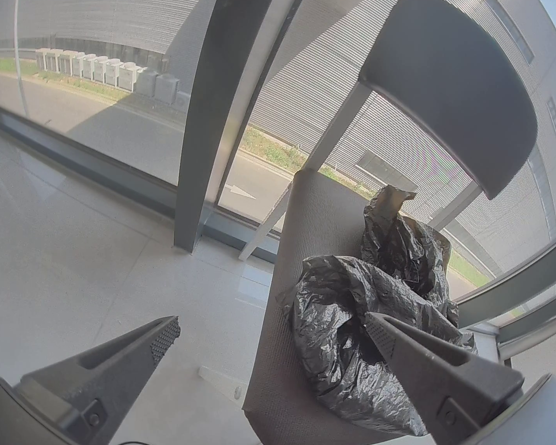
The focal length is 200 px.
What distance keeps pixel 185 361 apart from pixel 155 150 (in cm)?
62.5

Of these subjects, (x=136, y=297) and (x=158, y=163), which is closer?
(x=136, y=297)

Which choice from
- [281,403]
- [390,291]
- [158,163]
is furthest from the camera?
[158,163]

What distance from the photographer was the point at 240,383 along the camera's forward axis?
1.480 ft

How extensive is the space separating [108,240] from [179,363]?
41.3 cm

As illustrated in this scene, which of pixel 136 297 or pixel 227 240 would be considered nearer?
pixel 136 297

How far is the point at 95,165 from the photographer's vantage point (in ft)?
1.710

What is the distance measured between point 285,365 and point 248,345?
45.6cm

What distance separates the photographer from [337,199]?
0.992ft

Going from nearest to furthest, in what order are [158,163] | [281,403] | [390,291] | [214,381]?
[281,403] → [390,291] → [214,381] → [158,163]

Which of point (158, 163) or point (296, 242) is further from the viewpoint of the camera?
point (158, 163)

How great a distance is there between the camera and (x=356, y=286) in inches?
5.86

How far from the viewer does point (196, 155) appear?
1.045 ft

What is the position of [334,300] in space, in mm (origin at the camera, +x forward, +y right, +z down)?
(148, 44, 60)

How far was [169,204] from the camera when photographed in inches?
23.21

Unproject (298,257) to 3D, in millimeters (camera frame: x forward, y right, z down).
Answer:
(213, 21, 37)

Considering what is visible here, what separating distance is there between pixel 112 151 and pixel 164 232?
0.364 meters

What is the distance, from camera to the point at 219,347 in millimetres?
484

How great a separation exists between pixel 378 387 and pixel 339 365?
4.7 centimetres

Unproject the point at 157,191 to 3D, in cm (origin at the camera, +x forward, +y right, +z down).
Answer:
(58.8, -39.5, -10.2)

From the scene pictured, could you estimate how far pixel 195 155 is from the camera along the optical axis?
319 millimetres

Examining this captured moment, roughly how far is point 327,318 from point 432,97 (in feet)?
1.071

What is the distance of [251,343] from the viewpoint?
0.531 metres
